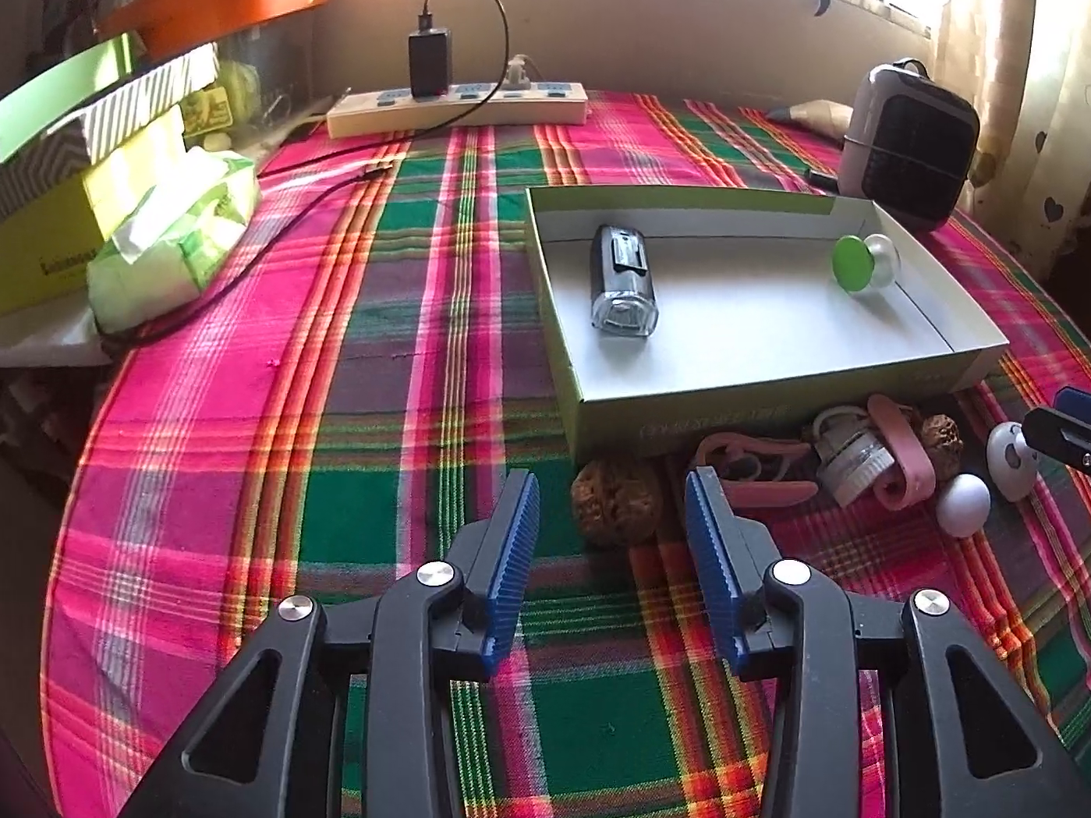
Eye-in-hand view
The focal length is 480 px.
The width across the walnut @ (616, 495) works out to 2.7 cm.
Straight-line distance, the white round gadget @ (962, 505) to the walnut @ (616, 495): 13.8 cm.
The camera is separated from the pink clip @ (906, 484) by 15.1 cm.
